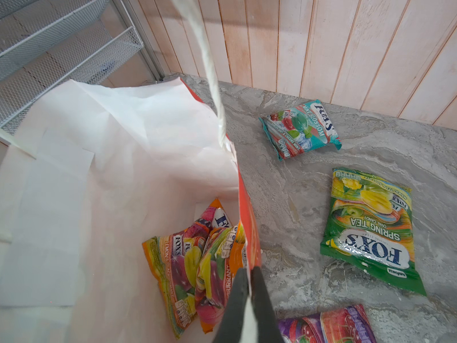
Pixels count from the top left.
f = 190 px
> From this photo, how wide is the teal pouch at (301, 131)?
About 13.3 cm
> Can you see whether the teal pouch at (301, 131) or the Spring Tea pouch at (372, 231) is farther from the camera?
The teal pouch
> What distance is there between the Spring Tea pouch at (372, 231) and the teal pouch at (301, 131)?
About 21.2 cm
